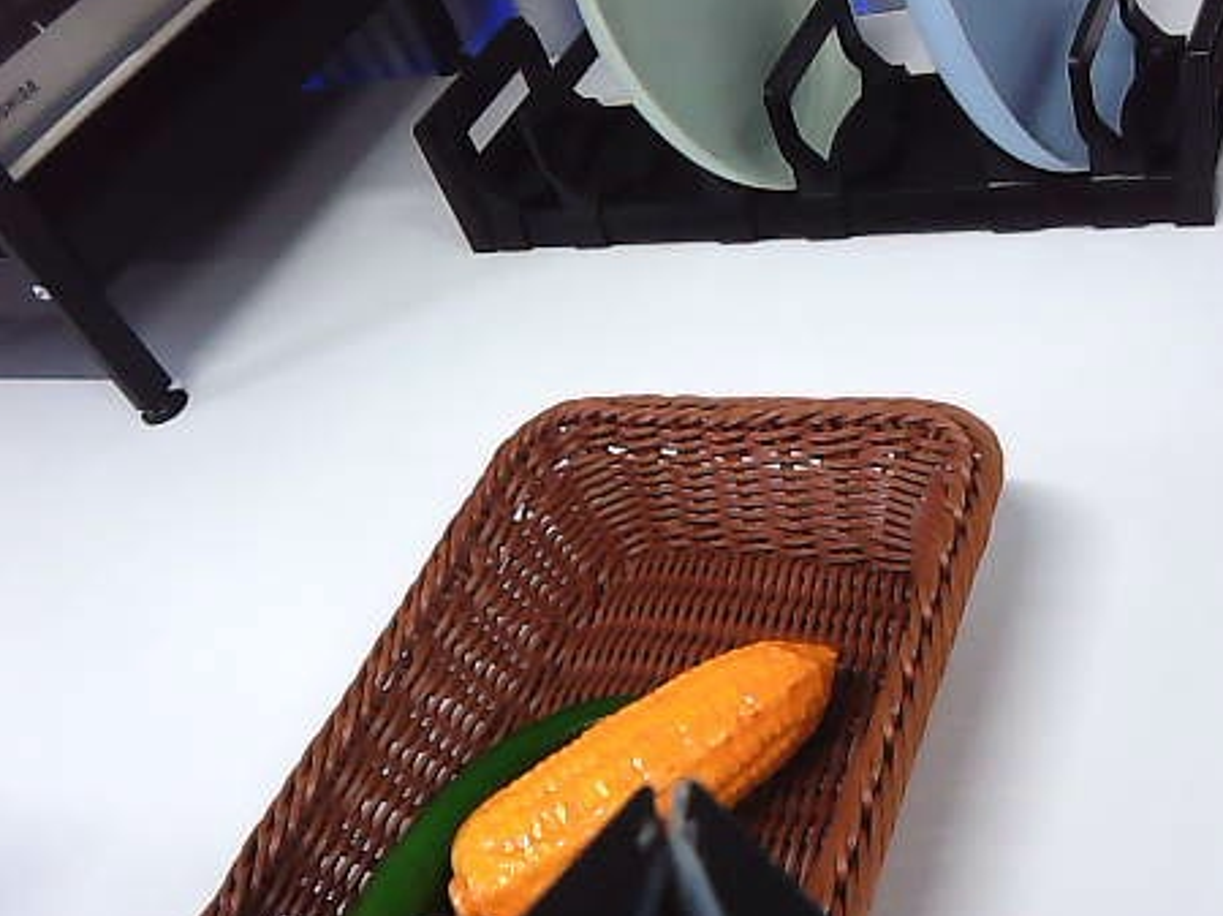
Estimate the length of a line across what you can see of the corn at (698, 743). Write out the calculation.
Real size ~ 13.3 cm
Opposite edges: (451, 885), (833, 667)
Size in the image = sqrt((833 - 451)**2 + (885 - 667)**2) = 440 px
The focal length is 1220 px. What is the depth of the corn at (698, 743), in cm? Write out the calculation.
Depth = focal length * real size / size in the image = 1220 * 13.3 / 440 = 36.9 cm
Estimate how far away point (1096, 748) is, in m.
0.386
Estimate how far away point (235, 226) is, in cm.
84.7
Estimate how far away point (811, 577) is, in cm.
45.4
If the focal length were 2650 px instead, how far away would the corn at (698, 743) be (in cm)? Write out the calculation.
Depth = focal length * real size / size in the image = 2650 * 13.3 / 440 = 80.1 cm
